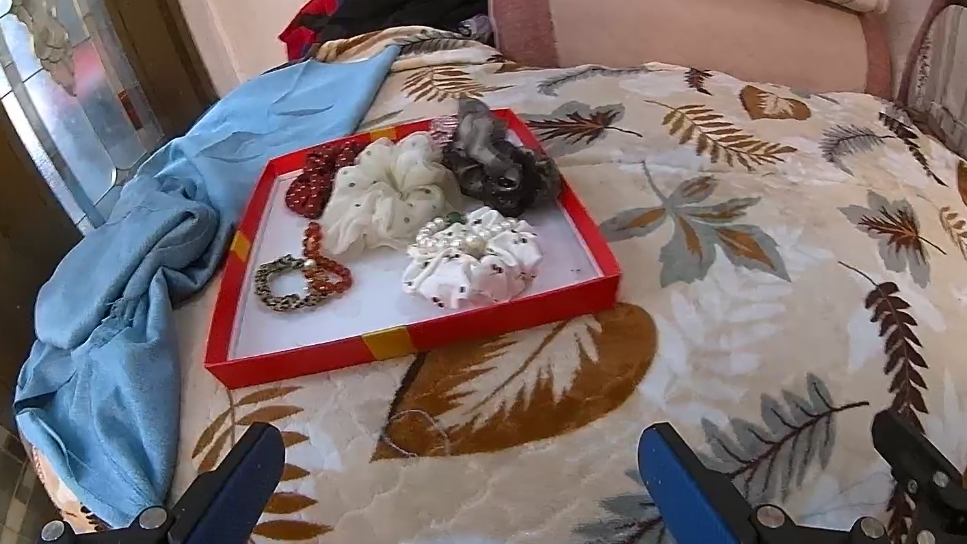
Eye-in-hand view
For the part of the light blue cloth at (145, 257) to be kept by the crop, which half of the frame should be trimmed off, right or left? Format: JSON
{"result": "right"}
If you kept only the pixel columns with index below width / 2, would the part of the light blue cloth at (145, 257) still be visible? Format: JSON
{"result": "yes"}
